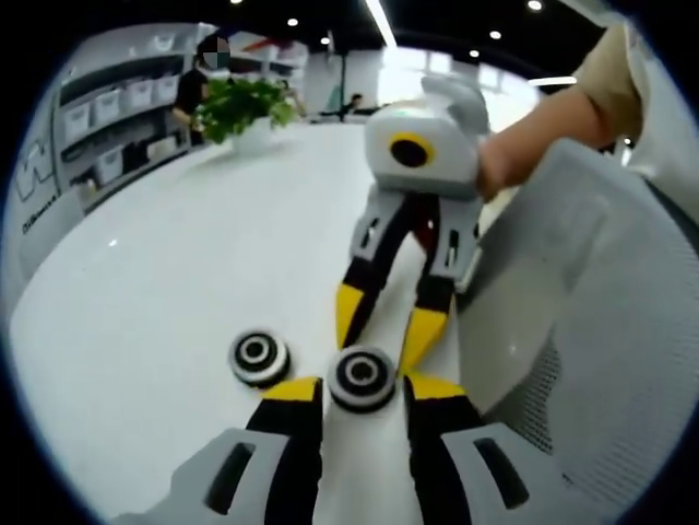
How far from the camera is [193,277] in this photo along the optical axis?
21.4 centimetres

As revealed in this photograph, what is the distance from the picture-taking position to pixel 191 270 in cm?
22.2

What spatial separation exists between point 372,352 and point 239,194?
1.294 ft

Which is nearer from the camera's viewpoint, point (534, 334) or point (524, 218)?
point (534, 334)

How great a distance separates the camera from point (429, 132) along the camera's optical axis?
0.362 feet

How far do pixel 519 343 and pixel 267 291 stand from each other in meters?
0.230

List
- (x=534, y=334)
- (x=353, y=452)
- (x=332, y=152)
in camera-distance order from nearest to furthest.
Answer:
(x=353, y=452), (x=534, y=334), (x=332, y=152)

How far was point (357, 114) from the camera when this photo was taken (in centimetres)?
303.6

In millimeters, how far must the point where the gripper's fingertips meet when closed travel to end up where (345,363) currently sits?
26

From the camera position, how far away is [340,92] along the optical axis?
155.9cm

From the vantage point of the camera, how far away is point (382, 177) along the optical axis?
0.519 feet

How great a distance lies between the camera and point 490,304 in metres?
0.200

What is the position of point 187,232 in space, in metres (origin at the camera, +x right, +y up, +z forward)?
(-0.263, 0.055, 0.285)

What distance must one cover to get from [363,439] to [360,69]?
4.836 meters

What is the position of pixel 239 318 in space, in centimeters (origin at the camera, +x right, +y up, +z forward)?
(-10.3, -4.4, 18.1)

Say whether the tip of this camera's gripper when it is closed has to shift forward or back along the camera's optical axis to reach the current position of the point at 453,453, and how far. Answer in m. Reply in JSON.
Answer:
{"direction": "back", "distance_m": 0.070}

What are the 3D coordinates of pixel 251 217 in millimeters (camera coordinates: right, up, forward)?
(-159, 77, 319)

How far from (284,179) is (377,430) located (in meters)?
0.467

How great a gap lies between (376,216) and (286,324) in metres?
0.113

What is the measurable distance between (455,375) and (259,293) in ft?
0.608

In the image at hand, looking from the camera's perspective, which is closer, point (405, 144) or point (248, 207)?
point (405, 144)

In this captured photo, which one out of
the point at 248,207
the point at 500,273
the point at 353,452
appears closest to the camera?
the point at 353,452

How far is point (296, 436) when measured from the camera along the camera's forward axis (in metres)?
0.062

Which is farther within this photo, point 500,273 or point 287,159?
point 287,159

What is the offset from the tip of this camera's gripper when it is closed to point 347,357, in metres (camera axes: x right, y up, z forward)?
(-0.010, 0.001, 0.027)

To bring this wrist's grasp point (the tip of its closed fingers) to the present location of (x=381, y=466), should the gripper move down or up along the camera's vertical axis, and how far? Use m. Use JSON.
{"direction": "down", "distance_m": 0.062}

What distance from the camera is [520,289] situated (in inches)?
6.72
